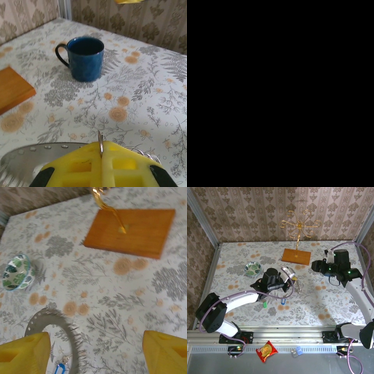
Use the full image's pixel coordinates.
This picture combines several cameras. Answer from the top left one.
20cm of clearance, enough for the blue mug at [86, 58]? Yes
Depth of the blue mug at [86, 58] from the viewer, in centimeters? 33.2
